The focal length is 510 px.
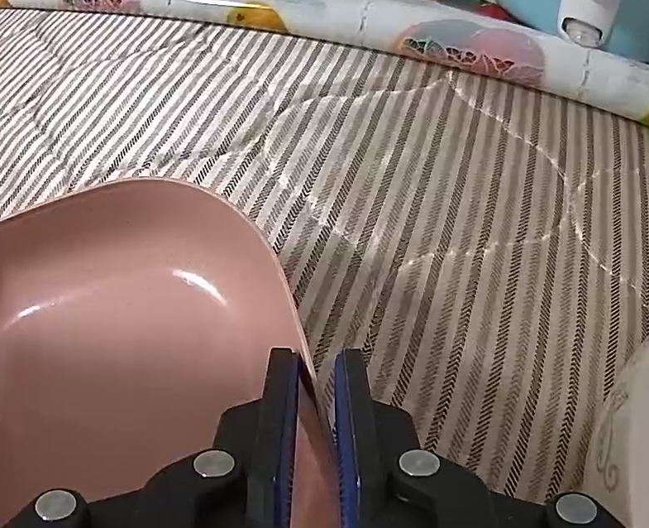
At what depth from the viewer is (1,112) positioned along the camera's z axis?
0.259 meters

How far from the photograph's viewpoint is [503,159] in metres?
0.228

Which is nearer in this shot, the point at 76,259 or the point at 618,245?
the point at 76,259

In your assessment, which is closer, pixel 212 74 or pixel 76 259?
pixel 76 259

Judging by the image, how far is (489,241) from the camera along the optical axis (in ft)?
0.673

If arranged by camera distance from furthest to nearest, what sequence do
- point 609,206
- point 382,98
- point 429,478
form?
1. point 382,98
2. point 609,206
3. point 429,478

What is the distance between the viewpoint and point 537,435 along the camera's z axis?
0.163 m

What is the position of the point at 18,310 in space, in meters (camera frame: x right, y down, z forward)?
(-0.110, 0.018, 0.160)

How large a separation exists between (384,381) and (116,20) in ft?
0.950

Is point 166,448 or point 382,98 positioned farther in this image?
point 382,98

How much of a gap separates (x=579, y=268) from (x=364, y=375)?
0.451 ft

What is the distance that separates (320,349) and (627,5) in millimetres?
244

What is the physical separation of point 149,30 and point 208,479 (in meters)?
0.297

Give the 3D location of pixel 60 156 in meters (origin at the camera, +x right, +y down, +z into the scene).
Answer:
(-0.138, -0.054, 0.236)

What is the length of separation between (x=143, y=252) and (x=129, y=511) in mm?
109

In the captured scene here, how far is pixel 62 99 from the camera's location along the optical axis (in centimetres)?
25.8

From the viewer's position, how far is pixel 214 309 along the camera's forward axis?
0.523ft

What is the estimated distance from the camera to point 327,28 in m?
0.258

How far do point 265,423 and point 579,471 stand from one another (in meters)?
0.129

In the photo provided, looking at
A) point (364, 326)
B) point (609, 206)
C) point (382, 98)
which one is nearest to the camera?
point (364, 326)

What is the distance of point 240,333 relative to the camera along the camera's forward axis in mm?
155

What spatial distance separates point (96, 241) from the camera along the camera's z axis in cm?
16.2

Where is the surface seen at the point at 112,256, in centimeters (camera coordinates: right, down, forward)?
(-7.3, -0.2, 16.4)
